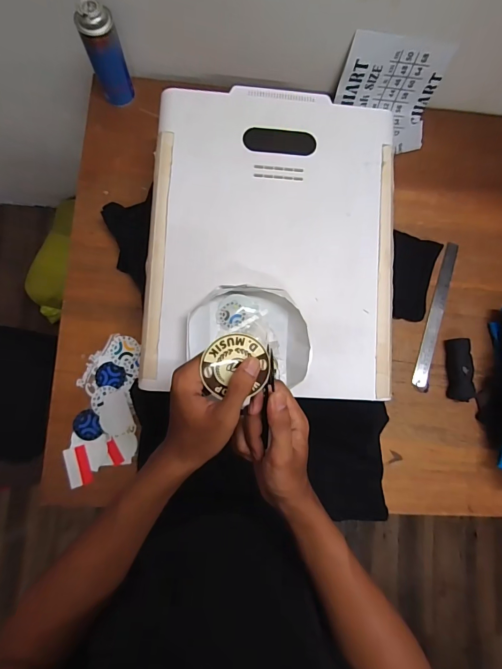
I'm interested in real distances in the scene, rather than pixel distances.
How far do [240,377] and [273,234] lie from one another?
0.330 m

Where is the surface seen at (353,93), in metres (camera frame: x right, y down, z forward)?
(0.227, -0.534, 0.784)

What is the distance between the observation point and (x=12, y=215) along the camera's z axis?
5.073ft

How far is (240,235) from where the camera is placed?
1.905 feet

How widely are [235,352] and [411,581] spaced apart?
1.662m

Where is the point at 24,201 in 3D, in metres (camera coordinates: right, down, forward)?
(-1.003, -0.591, 1.568)

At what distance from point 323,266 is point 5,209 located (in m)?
1.586

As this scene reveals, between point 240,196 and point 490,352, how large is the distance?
61.5 cm

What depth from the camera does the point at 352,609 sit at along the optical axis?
0.358m

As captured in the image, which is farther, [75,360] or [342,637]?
[75,360]

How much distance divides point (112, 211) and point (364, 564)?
1562mm

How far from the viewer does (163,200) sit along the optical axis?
22.68 inches

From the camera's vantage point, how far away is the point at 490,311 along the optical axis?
30.42 inches

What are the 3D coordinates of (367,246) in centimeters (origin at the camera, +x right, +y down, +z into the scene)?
(19.3, -14.6, 58.8)

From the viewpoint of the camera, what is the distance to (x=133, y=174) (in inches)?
30.08

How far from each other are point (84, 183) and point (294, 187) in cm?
44.0

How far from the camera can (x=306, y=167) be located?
594 millimetres

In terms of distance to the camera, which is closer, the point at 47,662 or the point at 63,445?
the point at 47,662

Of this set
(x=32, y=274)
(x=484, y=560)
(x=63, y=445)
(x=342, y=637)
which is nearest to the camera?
(x=342, y=637)

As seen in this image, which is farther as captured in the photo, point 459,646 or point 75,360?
point 459,646

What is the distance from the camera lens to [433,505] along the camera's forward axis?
73.0 cm

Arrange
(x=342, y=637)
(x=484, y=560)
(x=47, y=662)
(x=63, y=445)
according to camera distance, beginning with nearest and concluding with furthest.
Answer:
(x=47, y=662) < (x=342, y=637) < (x=63, y=445) < (x=484, y=560)

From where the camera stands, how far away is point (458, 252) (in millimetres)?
786
